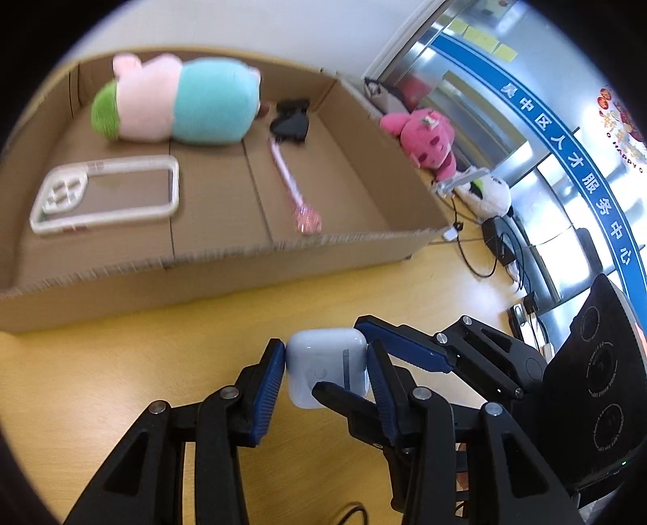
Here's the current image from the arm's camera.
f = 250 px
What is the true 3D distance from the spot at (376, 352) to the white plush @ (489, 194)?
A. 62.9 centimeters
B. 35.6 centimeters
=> A
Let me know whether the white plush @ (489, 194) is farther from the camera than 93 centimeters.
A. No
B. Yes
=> A
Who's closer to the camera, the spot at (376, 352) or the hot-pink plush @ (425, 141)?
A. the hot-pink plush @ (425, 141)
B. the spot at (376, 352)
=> B
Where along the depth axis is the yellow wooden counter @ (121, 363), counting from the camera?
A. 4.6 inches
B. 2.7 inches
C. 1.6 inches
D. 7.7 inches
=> A
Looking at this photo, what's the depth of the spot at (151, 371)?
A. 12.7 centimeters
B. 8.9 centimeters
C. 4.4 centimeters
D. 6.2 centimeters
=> A
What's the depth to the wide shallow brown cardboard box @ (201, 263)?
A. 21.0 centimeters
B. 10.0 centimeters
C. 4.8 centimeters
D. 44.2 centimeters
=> B
